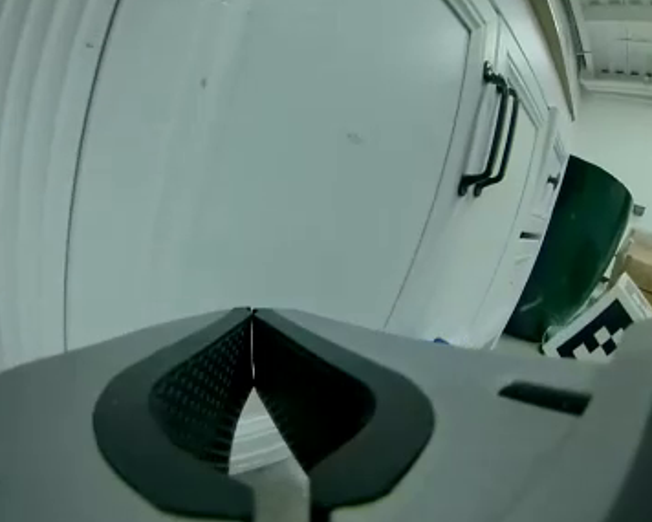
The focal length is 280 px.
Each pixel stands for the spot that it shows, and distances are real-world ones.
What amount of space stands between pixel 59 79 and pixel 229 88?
0.065 meters

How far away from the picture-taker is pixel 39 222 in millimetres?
67

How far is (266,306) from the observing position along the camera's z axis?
6.51 inches

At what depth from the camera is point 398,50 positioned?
0.462 feet

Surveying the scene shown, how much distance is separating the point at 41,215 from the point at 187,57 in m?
0.082

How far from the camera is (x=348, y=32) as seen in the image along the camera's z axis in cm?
11.4

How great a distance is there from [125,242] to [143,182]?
27 mm

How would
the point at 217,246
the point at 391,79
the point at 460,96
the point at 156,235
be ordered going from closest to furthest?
the point at 156,235, the point at 217,246, the point at 391,79, the point at 460,96

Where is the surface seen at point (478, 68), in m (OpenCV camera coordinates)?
(0.148, -0.158, 0.204)

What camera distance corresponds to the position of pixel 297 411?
95 mm

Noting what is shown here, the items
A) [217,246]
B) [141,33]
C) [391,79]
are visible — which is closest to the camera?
[141,33]

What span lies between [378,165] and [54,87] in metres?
0.172

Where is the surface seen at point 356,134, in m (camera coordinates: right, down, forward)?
(0.020, -0.070, 0.148)

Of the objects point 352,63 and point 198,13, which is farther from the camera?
point 352,63

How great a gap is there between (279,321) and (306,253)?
0.220 ft

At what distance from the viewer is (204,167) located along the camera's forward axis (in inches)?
3.94

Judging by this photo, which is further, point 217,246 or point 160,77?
point 217,246

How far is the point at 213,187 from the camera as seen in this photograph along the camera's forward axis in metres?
0.108

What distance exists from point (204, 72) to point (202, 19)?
2.1 centimetres

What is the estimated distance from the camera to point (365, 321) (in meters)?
0.247

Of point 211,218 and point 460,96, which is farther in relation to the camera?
point 460,96

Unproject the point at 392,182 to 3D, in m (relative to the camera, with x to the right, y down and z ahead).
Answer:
(0.047, -0.052, 0.187)

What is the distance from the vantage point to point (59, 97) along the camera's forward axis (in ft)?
0.171
